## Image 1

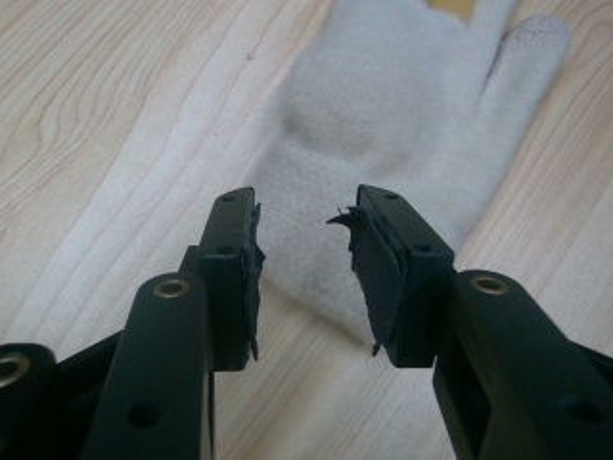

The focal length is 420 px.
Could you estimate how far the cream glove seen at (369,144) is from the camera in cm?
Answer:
The camera sees the cream glove seen at (369,144) at a depth of 16.3 centimeters.
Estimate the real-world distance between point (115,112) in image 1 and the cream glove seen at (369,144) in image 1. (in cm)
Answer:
The Euclidean distance from point (115,112) in image 1 to the cream glove seen at (369,144) in image 1 measures 10.6 centimeters.
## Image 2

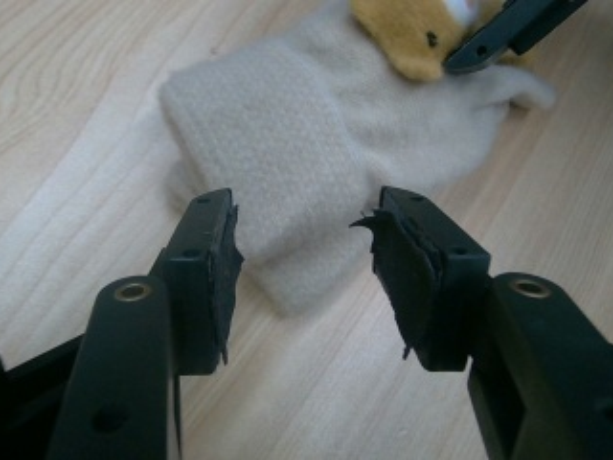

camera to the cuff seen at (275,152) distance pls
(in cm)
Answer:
The camera depth at the cuff seen at (275,152) is 13.8 centimeters.
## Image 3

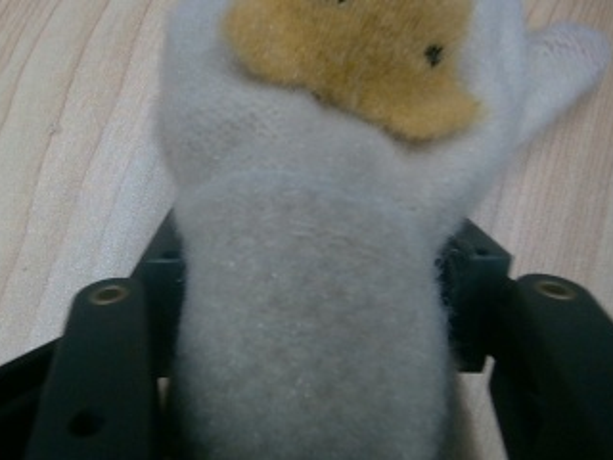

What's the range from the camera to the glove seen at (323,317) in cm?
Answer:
From where the picture was taken, the glove seen at (323,317) is about 6.2 centimeters away.
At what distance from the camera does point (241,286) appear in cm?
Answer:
The range from the camera to point (241,286) is 6.5 centimeters.
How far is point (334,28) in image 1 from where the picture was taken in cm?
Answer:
Judging by eye, point (334,28) in image 1 is 17.6 centimeters from the camera.
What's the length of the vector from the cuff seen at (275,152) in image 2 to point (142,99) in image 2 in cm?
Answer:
The distance of the cuff seen at (275,152) in image 2 from point (142,99) in image 2 is about 7.8 centimeters.
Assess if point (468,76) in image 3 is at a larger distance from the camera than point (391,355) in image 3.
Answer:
Yes.
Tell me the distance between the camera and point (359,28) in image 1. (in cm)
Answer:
The distance from the camera to point (359,28) in image 1 comes out to 17.2 centimeters.
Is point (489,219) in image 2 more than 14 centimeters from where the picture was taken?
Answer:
Yes.
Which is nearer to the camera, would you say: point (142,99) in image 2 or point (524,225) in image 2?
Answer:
For point (142,99) in image 2 versus point (524,225) in image 2, closer to the camera is point (142,99) in image 2.
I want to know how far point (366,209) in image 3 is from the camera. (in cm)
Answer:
Point (366,209) in image 3 appears at a camera distance of 7.0 centimeters.
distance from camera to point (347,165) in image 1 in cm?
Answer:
In camera coordinates, point (347,165) in image 1 has a depth of 16.2 centimeters.
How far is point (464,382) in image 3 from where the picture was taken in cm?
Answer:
The range from the camera to point (464,382) in image 3 is 9.5 centimeters.
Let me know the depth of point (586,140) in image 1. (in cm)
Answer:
Judging by eye, point (586,140) in image 1 is 18.0 centimeters from the camera.
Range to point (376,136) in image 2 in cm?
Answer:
The camera is separated from point (376,136) in image 2 by 15.8 centimeters.
